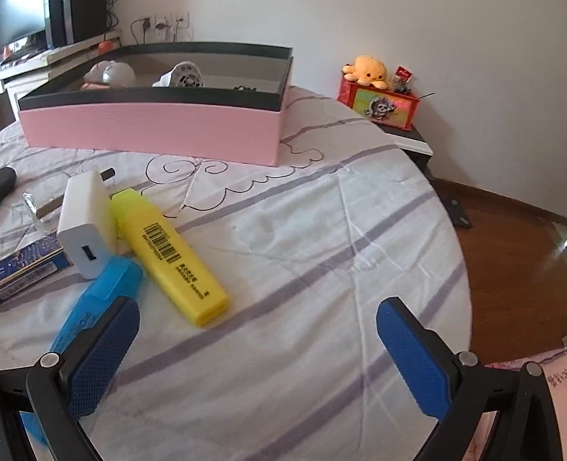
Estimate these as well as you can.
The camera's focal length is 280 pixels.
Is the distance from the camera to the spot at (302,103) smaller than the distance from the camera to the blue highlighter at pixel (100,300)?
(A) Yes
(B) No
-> B
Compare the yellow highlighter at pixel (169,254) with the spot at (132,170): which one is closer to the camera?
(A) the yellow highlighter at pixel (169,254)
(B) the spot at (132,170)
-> A
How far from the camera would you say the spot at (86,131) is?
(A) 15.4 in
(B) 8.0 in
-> B
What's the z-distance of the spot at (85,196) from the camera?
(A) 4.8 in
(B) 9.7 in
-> A
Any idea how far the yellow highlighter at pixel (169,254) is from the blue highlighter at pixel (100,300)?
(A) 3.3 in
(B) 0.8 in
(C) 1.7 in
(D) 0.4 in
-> C
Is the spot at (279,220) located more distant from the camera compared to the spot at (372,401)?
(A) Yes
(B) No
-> A
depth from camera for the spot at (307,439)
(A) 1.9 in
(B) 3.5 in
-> B
